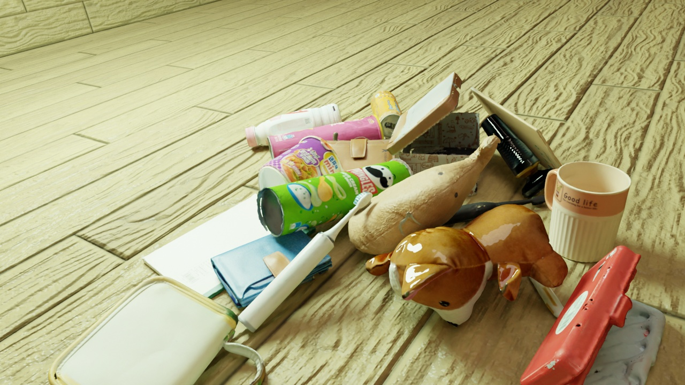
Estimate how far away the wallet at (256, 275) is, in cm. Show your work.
Edge pixels: (230, 298), (329, 256)
Actual size across the line of sight ≈ 14.1 cm
Size in the image = √((329 - 230)² + (298 - 256)²) = 108 px
Focal length ≈ 490 px
Depth = focal length × actual size / size in the image = 490 × 14.1 / 108 = 64.0 cm
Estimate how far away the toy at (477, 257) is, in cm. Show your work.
Edge pixels: (396, 294), (547, 235)
Actual size across the line of sight ≈ 18.3 cm
Size in the image = √((547 - 396)² + (294 - 235)²) = 162 px
Depth = focal length × actual size / size in the image = 490 × 18.3 / 162 = 55.4 cm
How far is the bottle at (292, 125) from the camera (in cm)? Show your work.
Edge pixels: (246, 139), (339, 109)
Actual size across the line of sight ≈ 20.2 cm
Size in the image = √((339 - 246)² + (139 - 109)²) = 98 px
Depth = focal length × actual size / size in the image = 490 × 20.2 / 98 = 101.0 cm
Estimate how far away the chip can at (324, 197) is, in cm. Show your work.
Edge pixels: (257, 209), (411, 174)
Actual size across the line of sight ≈ 23.0 cm
Size in the image = √((411 - 257)² + (209 - 174)²) = 158 px
Depth = focal length × actual size / size in the image = 490 × 23.0 / 158 = 71.3 cm
